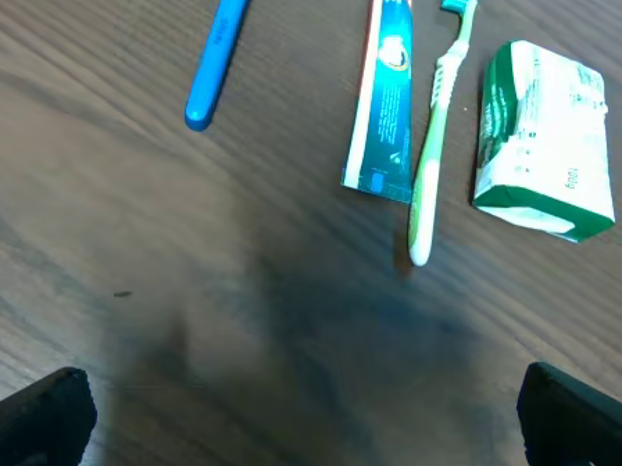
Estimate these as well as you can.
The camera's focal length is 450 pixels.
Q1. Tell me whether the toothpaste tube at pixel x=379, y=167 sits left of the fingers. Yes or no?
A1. no

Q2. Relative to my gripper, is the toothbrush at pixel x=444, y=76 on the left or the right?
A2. right

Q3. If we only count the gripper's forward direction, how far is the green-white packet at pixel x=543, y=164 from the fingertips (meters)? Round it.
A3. 0.11 m

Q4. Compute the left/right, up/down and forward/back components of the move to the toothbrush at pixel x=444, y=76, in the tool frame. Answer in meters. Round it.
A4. right by 0.08 m, up by 0.04 m, forward by 0.17 m

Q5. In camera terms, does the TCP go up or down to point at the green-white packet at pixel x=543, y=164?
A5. up

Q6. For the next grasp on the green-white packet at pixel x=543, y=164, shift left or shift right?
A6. right

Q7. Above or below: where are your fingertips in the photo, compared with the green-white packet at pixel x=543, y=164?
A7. below

